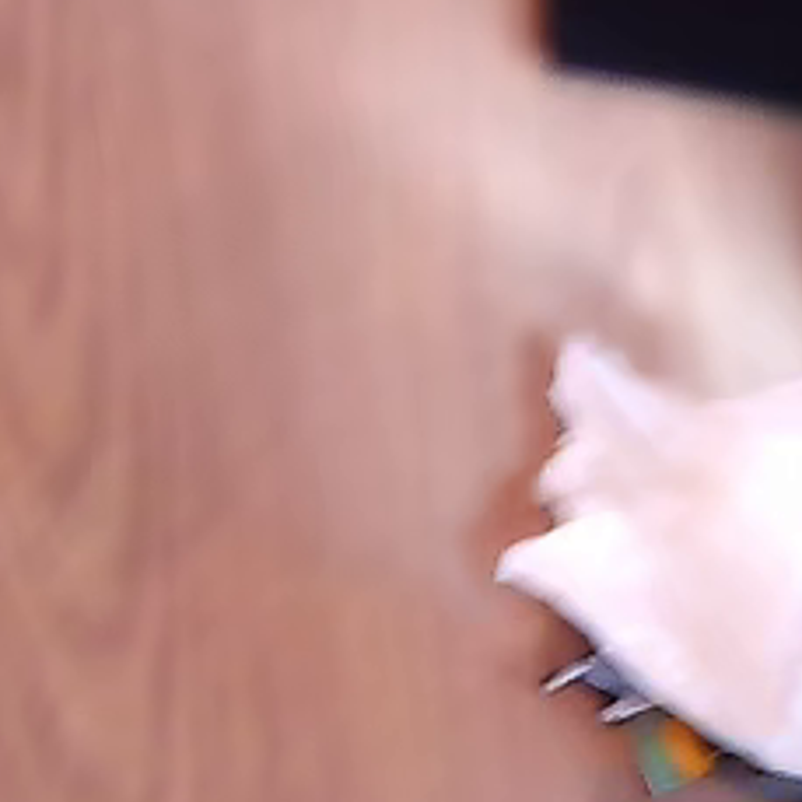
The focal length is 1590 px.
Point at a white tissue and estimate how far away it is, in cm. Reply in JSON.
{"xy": [775, 558], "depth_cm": 37.2}
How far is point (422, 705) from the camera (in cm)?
36.4
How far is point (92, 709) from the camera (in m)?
0.324
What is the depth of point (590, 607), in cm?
37.0
